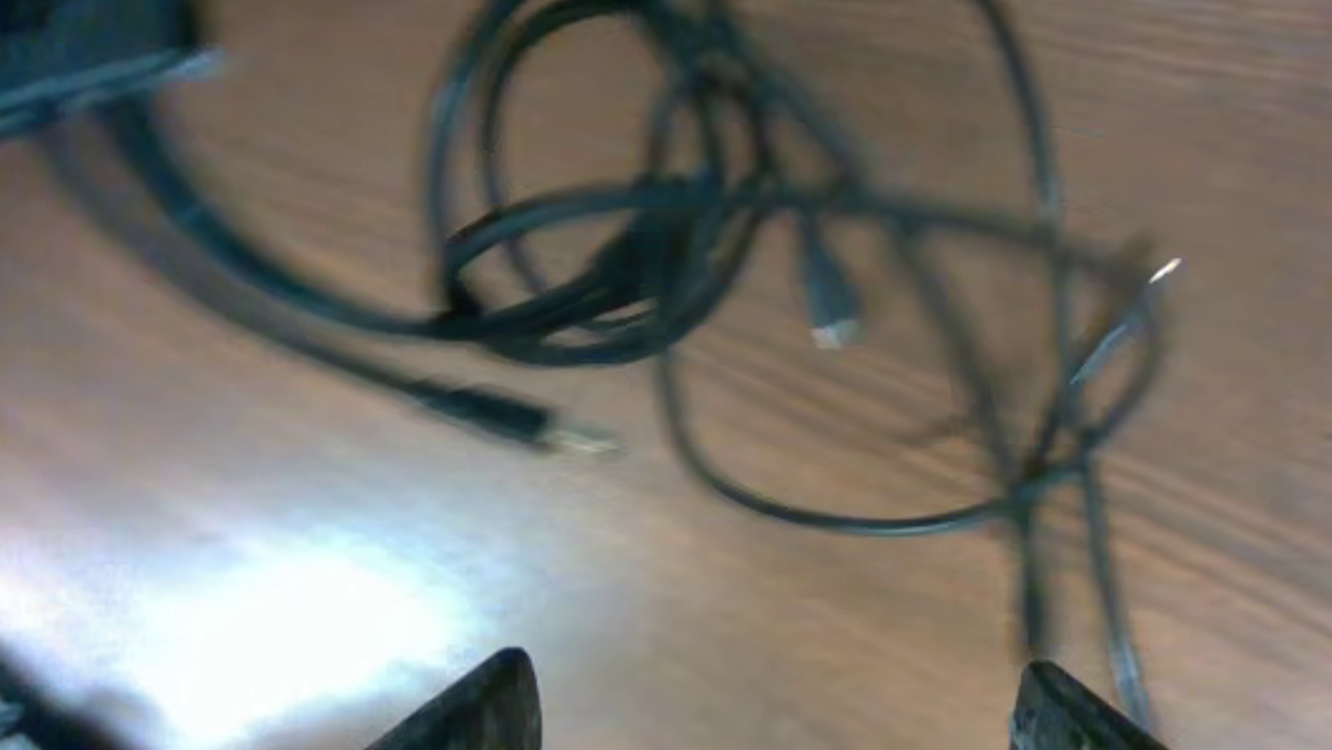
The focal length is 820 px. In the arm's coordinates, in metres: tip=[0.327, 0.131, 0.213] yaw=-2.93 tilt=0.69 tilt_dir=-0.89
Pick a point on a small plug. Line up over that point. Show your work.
Small plug: pixel (829, 289)
Where the gripper would land: (991, 605)
Gap right in the picture ~ -0.063 m
Gap up in the picture ~ 0.128 m
Picture right, in the arm's axes = (cos(yaw), sin(yaw)) = (cos(-2.93), sin(-2.93)) = (-0.978, -0.210)
Picture up, in the arm's axes = (-sin(yaw), cos(yaw)) = (0.210, -0.978)
Move = gap right * picture right + gap up * picture up = -0.063 * (-0.978, -0.210) + 0.128 * (0.210, -0.978) = (0.088, -0.112) m
New position = tip + move = (0.327, 0.131) + (0.088, -0.112) = (0.415, 0.019) m
Distance to move = sqrt(0.088**2 + (-0.112)**2) = 0.142 m
Lined up already (within 0.02 m)? 0.142 >= 0.02, so no
